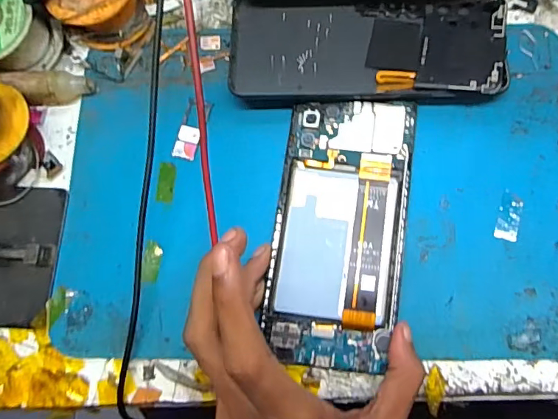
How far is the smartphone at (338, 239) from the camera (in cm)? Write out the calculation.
Edge pixels: (353, 102), (322, 368)
Actual span across the view ≈ 14.9 cm
Apparent span = √((353 - 322)² + (368 - 102)²) = 268 px
Focal length ≈ 450 px
Distance = focal length × actual span / apparent span = 450 × 14.9 / 268 = 25.0 cm
